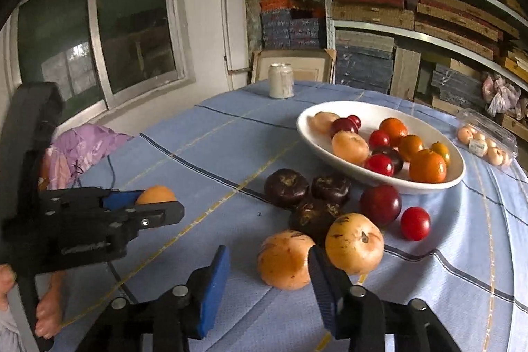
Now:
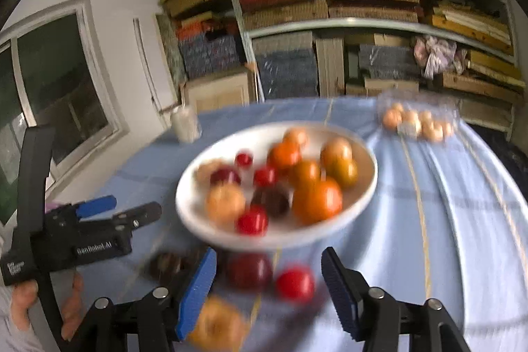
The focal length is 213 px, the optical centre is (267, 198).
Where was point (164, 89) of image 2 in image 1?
[239, 52]
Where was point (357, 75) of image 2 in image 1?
[425, 92]
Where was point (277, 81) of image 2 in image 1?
[351, 75]
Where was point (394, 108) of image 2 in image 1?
[467, 127]
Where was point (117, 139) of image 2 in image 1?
[181, 86]
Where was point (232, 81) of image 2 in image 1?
[309, 62]
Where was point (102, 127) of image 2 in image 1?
[167, 71]
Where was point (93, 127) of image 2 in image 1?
[156, 69]
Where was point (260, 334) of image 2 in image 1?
[384, 262]
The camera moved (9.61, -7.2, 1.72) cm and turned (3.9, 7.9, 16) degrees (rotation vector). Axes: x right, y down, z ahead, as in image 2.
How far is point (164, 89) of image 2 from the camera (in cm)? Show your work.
In image 1: (239, 52)
Lens distortion: too large to triangulate
Estimated depth ≈ 136.2 cm
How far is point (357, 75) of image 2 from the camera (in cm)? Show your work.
In image 1: (425, 92)
Lens distortion: too large to triangulate
Estimated depth ≈ 112.3 cm
